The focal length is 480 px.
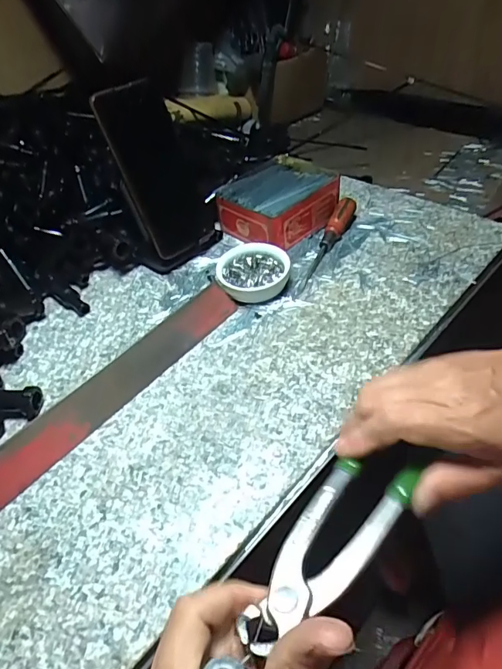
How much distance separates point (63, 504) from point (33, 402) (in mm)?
99

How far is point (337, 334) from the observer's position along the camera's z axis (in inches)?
17.08

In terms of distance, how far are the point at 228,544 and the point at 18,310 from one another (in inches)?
12.51

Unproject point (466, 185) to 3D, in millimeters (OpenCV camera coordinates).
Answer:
(290, -201, 643)

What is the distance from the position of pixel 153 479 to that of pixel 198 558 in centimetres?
6.9

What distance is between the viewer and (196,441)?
0.367 m

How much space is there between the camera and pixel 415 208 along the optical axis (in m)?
0.567

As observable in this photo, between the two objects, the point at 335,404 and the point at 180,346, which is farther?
the point at 180,346

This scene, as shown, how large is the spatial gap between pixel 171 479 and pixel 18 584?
11.4 cm

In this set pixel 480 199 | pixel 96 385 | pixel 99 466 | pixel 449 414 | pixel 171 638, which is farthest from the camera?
pixel 480 199

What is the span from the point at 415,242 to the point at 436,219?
0.055 meters

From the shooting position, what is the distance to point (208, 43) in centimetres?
75.0

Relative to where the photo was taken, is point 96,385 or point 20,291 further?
point 20,291

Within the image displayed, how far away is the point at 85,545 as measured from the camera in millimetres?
317

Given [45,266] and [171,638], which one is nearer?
[171,638]

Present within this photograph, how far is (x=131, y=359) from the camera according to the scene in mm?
415

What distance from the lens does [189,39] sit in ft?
2.364

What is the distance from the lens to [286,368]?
412 mm

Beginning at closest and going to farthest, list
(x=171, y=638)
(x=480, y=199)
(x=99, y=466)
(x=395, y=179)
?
(x=171, y=638)
(x=99, y=466)
(x=480, y=199)
(x=395, y=179)

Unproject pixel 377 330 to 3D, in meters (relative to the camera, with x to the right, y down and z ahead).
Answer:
(0.114, -0.004, 0.432)

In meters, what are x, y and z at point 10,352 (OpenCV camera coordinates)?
(-0.223, 0.017, 0.441)

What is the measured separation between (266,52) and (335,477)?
2.329 ft

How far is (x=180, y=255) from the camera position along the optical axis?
1.748 ft
